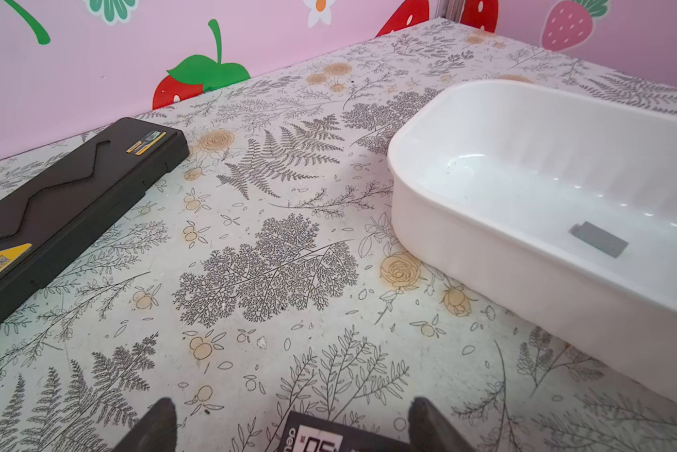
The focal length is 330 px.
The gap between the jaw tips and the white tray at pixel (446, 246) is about 14.7 cm.
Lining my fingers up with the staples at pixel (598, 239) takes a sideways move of 21.3 cm right.
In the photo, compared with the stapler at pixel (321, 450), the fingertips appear higher.
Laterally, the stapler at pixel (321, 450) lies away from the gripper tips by 1.2 cm right.
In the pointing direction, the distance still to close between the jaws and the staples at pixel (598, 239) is 13.4 cm.
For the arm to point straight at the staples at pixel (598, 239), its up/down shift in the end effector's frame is 2.0 cm down.
